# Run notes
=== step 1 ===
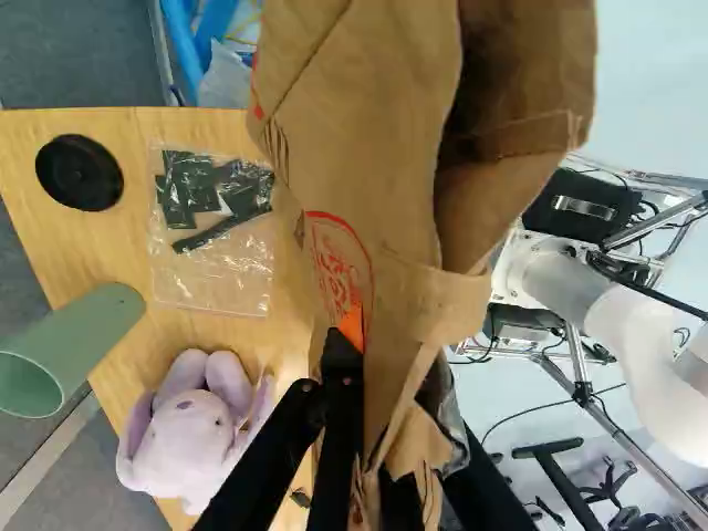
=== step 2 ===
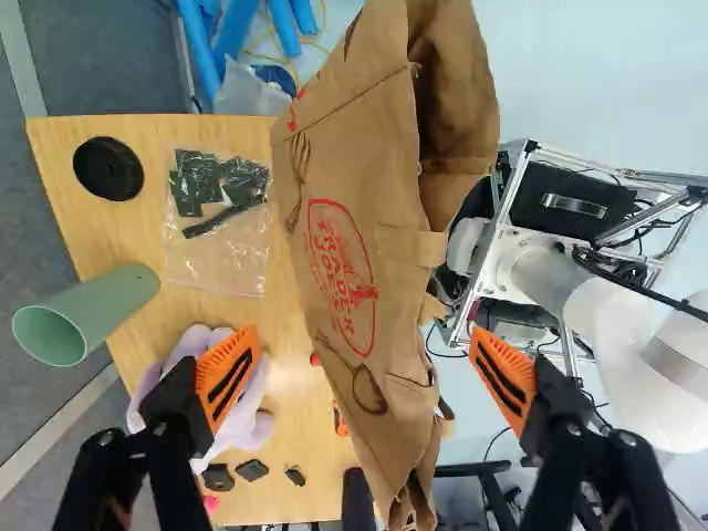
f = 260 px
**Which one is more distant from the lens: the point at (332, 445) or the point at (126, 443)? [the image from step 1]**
point at (126, 443)

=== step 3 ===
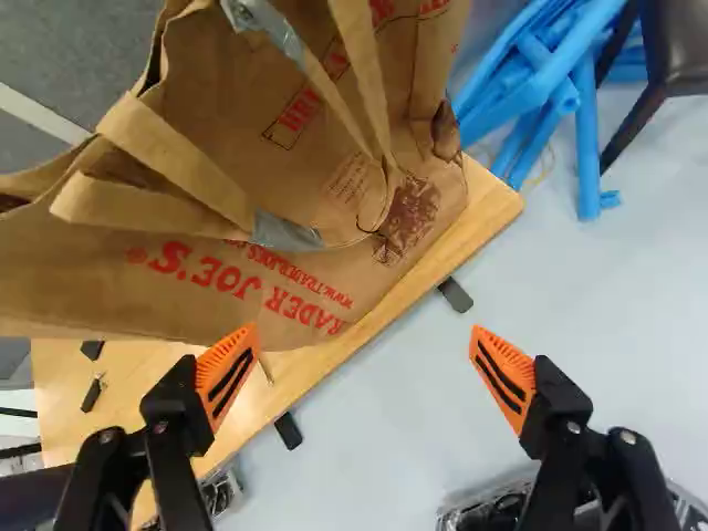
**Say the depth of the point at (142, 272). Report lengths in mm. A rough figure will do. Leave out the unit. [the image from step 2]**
435

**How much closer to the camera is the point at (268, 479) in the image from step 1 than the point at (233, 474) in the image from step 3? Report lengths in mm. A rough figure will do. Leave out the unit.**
1034

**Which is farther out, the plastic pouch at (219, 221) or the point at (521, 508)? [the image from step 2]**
point at (521, 508)

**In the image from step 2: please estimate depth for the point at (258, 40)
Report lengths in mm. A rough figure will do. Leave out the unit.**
900

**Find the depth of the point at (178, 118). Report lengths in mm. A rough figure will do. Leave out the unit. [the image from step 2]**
373

